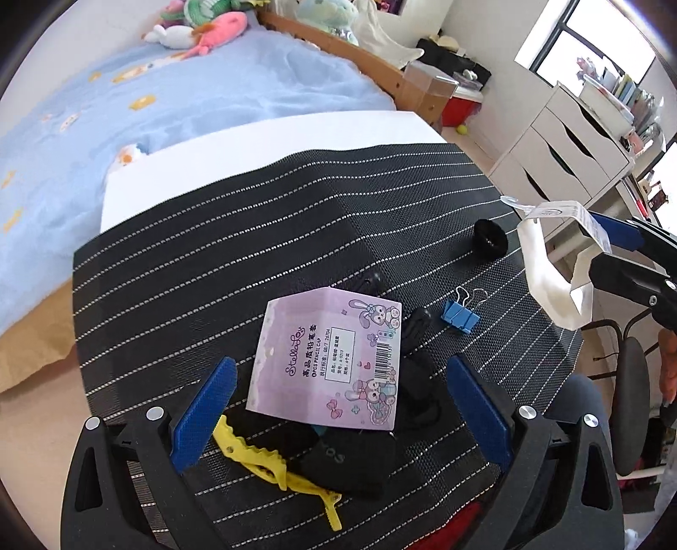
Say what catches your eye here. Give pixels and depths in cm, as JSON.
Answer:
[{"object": "yellow hair clip", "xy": [271, 466], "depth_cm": 10.2}, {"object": "black striped mat", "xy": [212, 254], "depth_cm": 15.6}, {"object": "purple pencil-cap package card", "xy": [330, 360], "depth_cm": 11.0}, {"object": "blue binder clip", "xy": [459, 315], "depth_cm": 16.5}]

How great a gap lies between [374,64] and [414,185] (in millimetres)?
347

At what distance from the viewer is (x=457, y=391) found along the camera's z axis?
95mm

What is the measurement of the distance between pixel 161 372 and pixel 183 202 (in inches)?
4.98

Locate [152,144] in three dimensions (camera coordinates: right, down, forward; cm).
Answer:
(-27.0, -20.3, 25.6)

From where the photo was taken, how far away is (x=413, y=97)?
0.313 metres

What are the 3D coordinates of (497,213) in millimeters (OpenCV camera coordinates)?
(170, -80, 240)

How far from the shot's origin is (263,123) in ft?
0.739

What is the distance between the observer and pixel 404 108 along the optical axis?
1.106 feet

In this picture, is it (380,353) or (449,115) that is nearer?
(380,353)

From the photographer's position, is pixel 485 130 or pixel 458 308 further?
pixel 485 130

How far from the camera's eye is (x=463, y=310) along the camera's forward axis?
164mm

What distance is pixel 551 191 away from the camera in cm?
63.8

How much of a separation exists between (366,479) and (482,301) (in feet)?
0.513

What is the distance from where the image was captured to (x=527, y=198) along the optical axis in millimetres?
739

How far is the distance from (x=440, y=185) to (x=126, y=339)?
29.2cm

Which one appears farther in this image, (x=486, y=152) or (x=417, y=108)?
(x=486, y=152)

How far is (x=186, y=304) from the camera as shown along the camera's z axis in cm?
13.9
